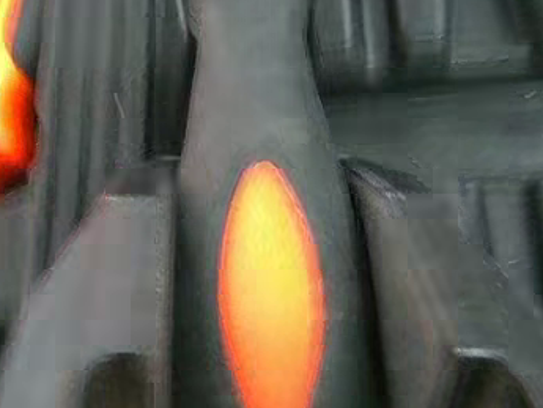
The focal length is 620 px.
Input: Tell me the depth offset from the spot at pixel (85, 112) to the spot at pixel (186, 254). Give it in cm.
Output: roughly -2.7 cm
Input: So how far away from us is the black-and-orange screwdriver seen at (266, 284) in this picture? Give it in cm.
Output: roughly 7.1 cm
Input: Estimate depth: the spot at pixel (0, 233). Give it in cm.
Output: roughly 10.2 cm
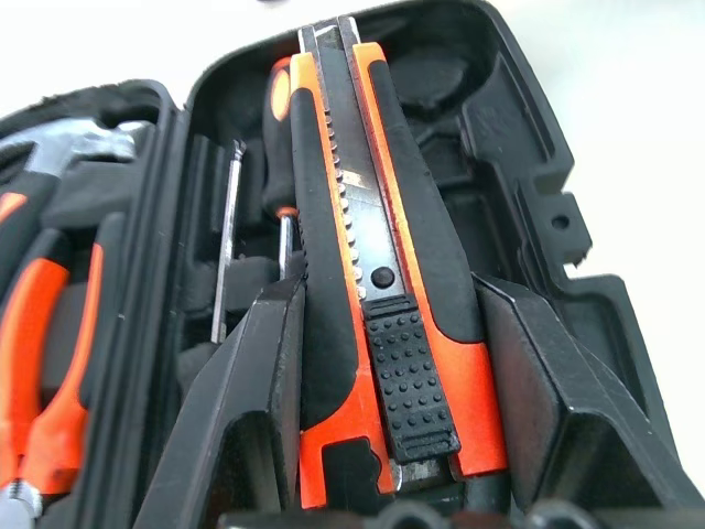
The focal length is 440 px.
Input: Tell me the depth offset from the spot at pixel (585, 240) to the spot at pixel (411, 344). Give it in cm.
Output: roughly -3.4 cm
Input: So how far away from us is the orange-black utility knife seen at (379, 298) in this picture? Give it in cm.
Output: roughly 9.6 cm
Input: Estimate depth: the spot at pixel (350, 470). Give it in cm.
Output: roughly 7.6 cm
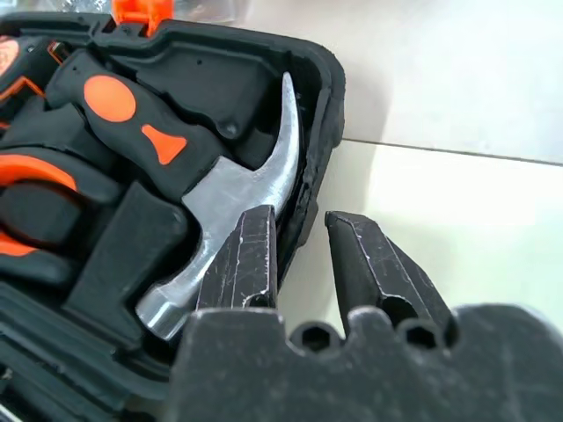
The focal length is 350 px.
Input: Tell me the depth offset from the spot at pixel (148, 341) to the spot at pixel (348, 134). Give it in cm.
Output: roughly 3.3 cm
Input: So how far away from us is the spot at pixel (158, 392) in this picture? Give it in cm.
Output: roughly 10.5 cm
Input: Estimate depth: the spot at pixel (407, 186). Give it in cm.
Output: roughly 13.6 cm
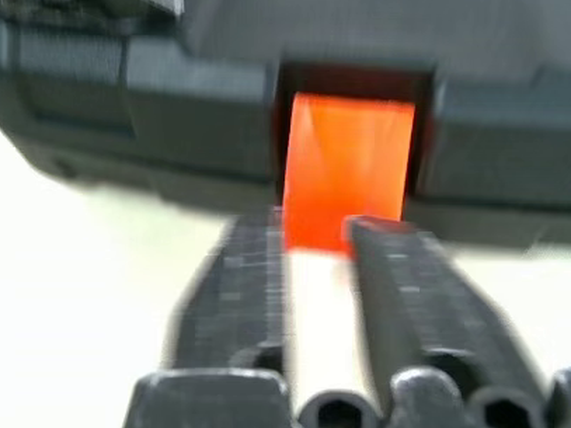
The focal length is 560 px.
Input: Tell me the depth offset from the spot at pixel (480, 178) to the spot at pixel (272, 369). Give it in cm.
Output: roughly -6.7 cm
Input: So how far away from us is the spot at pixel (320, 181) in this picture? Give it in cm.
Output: roughly 13.0 cm
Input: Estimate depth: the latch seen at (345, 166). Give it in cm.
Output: roughly 13.0 cm
